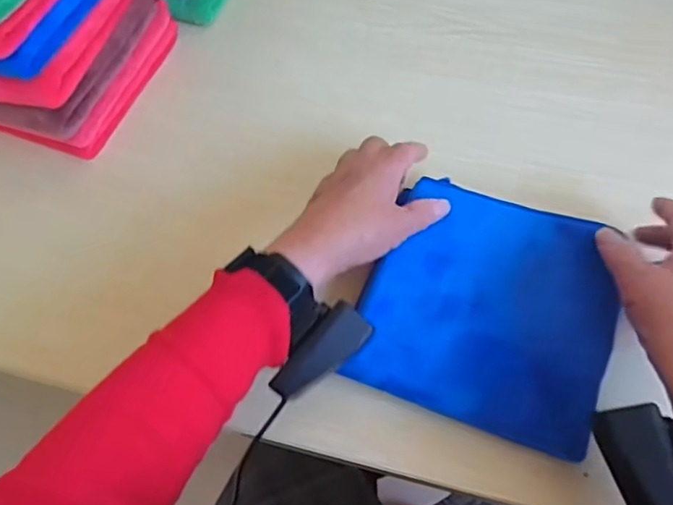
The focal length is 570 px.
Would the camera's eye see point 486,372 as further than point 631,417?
Yes

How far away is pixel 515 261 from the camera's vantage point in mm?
414

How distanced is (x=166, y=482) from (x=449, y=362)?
0.193 metres

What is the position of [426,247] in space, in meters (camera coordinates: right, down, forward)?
(0.066, -0.003, 0.416)

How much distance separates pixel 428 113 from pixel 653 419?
0.343 m

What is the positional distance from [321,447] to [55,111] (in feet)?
1.094

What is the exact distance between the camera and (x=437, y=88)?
565 mm

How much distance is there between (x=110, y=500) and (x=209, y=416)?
0.065m

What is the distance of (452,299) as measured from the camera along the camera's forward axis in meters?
0.402

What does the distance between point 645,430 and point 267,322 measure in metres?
0.211

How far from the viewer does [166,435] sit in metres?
0.303

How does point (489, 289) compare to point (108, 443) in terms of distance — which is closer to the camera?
point (108, 443)

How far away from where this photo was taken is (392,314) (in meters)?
0.393

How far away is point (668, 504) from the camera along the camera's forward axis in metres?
0.287

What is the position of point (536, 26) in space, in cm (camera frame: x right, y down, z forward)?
(20.9, -23.6, 59.4)

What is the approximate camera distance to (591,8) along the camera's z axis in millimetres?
598

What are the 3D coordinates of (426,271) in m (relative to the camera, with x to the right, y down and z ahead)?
(0.065, 0.014, 0.410)

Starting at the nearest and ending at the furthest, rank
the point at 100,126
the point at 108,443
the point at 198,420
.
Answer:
the point at 108,443 → the point at 198,420 → the point at 100,126

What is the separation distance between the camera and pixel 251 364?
1.095 ft

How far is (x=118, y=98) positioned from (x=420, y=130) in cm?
28.1

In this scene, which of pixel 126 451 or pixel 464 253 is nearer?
pixel 126 451

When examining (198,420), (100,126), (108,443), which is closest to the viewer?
(108,443)

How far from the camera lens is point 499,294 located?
0.404 m
